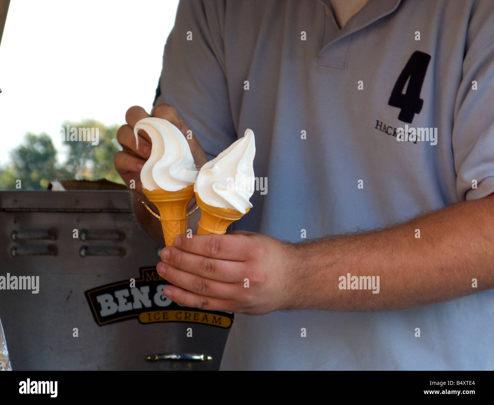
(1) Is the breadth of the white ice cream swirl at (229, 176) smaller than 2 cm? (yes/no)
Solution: no
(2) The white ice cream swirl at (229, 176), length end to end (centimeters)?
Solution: 8.3 cm
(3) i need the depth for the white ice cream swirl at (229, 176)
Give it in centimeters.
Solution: 70.0 cm
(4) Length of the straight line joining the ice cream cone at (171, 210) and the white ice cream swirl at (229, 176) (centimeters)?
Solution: 7.9 cm
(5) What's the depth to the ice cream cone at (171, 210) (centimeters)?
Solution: 73.8 cm
